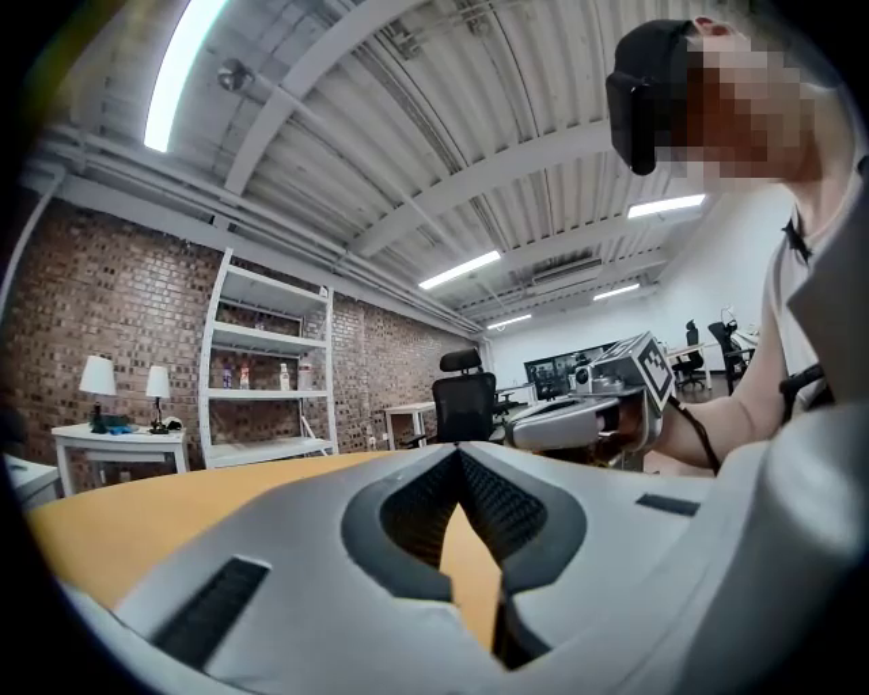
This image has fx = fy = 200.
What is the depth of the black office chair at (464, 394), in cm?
155.2
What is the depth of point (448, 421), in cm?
148.1
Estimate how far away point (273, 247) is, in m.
1.776
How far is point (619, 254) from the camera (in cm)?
338.8
